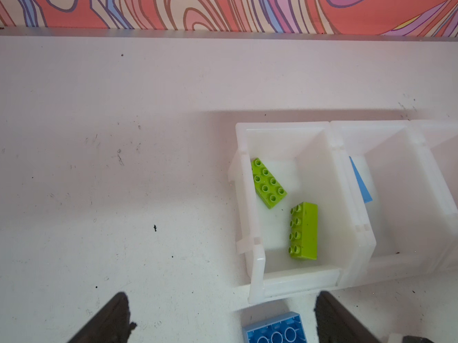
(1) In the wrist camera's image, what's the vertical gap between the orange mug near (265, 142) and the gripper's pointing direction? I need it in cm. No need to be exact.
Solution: I can't tell, because I don't see any orange mug.
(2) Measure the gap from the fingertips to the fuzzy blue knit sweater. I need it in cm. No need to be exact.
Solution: I can't tell, because I don't see any fuzzy blue knit sweater.
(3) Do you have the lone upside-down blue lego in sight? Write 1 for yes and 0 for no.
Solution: 1
